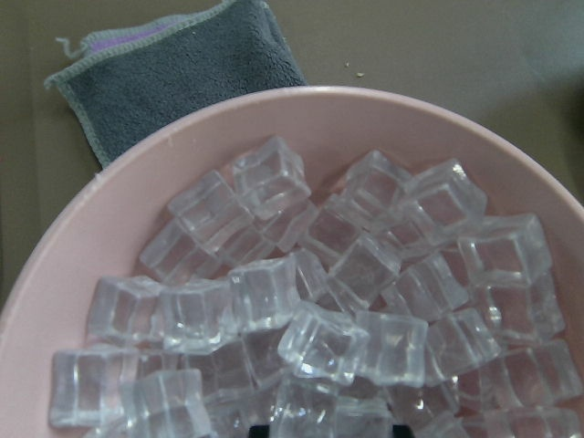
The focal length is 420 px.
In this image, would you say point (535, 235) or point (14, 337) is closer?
point (14, 337)

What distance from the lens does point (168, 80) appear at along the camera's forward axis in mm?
244

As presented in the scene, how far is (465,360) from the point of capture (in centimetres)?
16.5

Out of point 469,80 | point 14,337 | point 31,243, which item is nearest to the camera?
point 14,337

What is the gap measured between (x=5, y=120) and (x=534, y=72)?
12.76 inches

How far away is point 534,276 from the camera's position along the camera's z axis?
0.16 meters

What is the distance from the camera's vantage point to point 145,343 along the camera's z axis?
0.519 ft

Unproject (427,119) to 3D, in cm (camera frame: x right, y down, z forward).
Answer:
(4.9, -3.6, 15.5)

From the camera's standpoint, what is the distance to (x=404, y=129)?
0.529 feet

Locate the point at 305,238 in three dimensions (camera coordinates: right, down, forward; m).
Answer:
(0.005, 0.009, 0.180)

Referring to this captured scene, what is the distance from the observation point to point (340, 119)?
0.535 feet

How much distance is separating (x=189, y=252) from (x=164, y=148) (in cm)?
4.7

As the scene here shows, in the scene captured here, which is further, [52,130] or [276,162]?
[52,130]

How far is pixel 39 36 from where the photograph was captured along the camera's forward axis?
259mm

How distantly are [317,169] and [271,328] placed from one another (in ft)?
0.22

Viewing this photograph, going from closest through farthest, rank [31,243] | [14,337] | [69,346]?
[14,337] → [69,346] → [31,243]

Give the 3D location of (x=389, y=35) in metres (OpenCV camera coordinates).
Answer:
(0.062, -0.118, 0.272)

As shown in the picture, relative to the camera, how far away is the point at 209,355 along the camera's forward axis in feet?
0.53

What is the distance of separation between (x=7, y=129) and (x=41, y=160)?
29mm

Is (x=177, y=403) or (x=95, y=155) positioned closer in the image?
(x=177, y=403)

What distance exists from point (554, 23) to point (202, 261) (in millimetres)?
280

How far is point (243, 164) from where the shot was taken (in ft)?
0.54

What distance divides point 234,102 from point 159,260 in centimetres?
7.1
